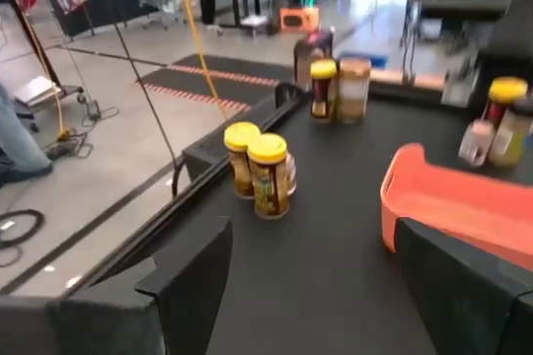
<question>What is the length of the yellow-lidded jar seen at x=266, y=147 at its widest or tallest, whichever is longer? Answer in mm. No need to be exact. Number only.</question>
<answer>120</answer>
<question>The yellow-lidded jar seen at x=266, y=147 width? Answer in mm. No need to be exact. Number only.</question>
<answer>45</answer>
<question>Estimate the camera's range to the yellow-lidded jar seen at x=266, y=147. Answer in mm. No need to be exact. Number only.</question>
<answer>398</answer>
